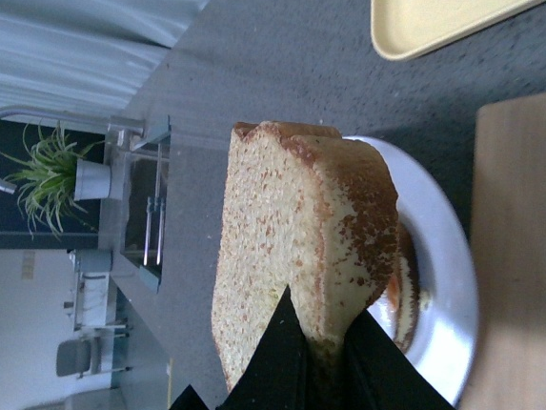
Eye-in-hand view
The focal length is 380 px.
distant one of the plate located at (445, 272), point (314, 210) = plate located at (445, 272)
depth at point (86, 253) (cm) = 145.1
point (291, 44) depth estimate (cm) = 39.7
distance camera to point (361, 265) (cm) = 7.5
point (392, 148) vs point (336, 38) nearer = point (392, 148)
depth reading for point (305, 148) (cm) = 8.8
